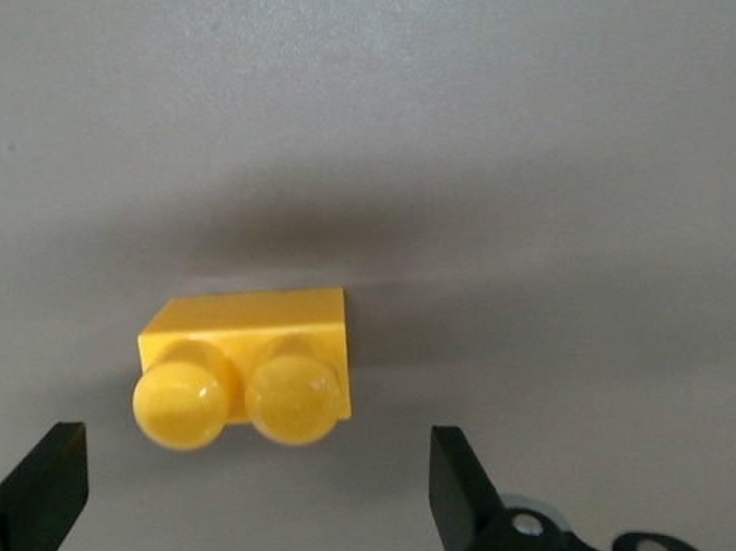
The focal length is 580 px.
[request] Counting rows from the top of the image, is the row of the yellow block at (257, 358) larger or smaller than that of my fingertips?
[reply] smaller
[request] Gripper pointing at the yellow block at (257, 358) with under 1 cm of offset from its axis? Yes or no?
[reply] no
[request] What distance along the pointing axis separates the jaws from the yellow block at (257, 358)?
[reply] 8 mm
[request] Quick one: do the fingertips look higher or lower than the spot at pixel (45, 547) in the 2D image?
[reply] higher
